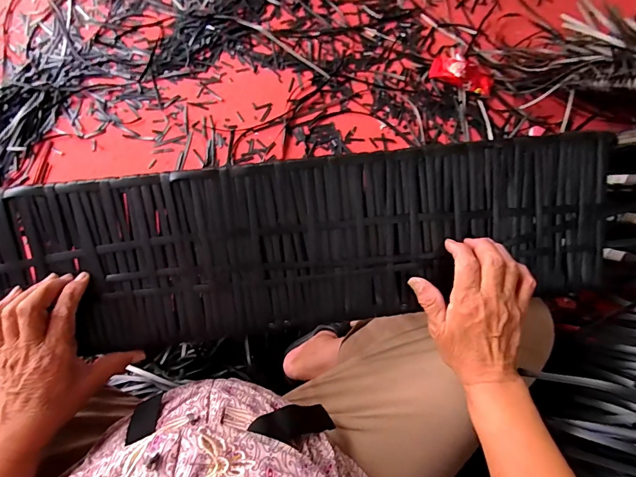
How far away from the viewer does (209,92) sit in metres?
1.004

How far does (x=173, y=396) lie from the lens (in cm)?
37.7

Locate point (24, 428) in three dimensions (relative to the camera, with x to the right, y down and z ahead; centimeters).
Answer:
(-26.7, 17.3, 30.7)

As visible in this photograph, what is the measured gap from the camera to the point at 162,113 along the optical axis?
38.17 inches

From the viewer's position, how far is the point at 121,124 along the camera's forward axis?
0.952 meters

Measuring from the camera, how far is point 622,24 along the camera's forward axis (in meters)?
0.810

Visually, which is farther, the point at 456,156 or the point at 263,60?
the point at 263,60

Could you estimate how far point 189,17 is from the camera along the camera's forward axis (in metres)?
1.060

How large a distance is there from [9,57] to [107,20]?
0.293 meters

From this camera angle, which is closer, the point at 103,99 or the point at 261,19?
the point at 103,99

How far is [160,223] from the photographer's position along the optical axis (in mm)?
360

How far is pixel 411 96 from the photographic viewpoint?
106.7cm

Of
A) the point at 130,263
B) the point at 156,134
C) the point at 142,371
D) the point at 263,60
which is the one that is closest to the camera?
the point at 130,263

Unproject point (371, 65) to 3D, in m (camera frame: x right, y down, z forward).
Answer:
(0.156, -0.515, 1.086)

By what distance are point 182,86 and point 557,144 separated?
0.933m

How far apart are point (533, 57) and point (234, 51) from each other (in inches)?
33.69

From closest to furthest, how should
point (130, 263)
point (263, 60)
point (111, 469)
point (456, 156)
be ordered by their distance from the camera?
1. point (111, 469)
2. point (130, 263)
3. point (456, 156)
4. point (263, 60)

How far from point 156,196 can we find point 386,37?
103.1cm

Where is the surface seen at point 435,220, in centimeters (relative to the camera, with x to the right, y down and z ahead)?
(13.0, -2.0, 41.3)

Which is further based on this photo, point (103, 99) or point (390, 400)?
point (103, 99)

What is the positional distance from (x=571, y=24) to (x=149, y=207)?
1.108m

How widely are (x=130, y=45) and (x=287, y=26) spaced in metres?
0.467

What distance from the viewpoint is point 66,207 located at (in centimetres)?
34.3
